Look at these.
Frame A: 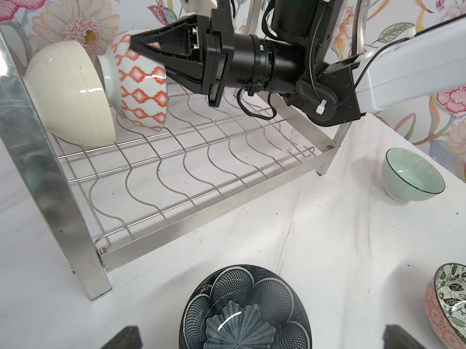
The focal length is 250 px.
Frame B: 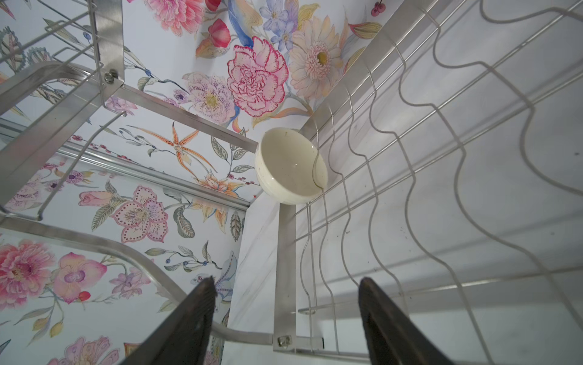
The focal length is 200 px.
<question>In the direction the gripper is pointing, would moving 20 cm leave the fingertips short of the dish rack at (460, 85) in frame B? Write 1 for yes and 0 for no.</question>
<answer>0</answer>
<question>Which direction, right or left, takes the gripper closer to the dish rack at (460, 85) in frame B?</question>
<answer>right</answer>
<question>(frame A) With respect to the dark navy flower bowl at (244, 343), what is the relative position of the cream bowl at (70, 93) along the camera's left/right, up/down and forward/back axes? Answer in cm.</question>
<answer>left by 18.2 cm, up by 23.8 cm, forward by 1.0 cm</answer>
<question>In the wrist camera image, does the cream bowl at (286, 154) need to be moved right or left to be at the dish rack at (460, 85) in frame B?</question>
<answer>right</answer>
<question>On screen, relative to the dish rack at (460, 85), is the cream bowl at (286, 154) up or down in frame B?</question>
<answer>down</answer>
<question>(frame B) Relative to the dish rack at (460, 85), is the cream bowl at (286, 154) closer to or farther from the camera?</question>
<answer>farther</answer>
